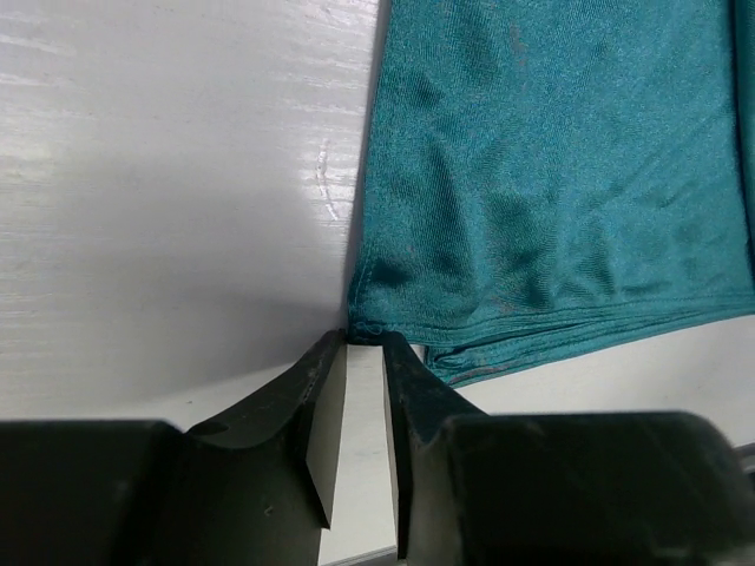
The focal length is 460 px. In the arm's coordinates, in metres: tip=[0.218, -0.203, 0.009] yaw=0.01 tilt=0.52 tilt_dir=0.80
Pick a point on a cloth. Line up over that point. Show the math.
Cloth: pixel (559, 195)
Spot straight below the gripper: (360, 335)
Gap right in the picture ≈ 0.072 m
Gap up in the picture ≈ 0.037 m
Picture right, in the arm's axes = (cos(yaw), sin(yaw)) = (cos(0.01), sin(0.01)) = (1.000, 0.010)
Picture up, in the arm's axes = (-sin(yaw), cos(yaw)) = (-0.010, 1.000)
Move = gap right · picture right + gap up · picture up = 0.072 · (1.000, 0.010) + 0.037 · (-0.010, 1.000) = (0.072, 0.038) m
Target = tip + move = (0.218, -0.203) + (0.072, 0.038) = (0.290, -0.165) m
Length of the move = √(0.072² + 0.038²) = 0.081 m
Lined up to begin with (within 0.02 m)? 0.081 ≥ 0.02, so no
